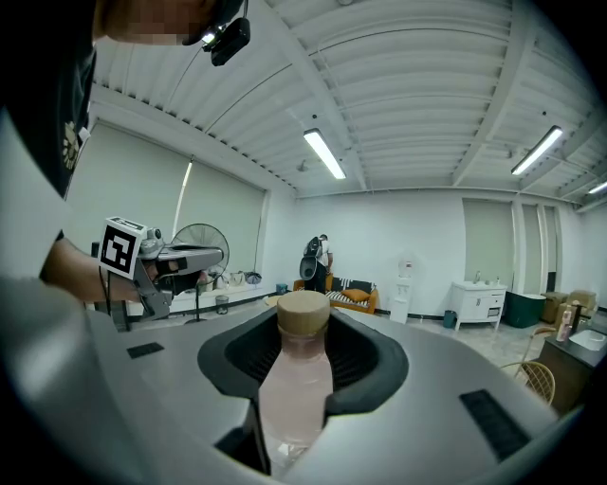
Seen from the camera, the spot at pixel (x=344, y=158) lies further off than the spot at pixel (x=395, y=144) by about 61 cm.
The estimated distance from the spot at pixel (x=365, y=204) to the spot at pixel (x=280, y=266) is 261 cm.
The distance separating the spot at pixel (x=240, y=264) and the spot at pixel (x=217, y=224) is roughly 99 cm.
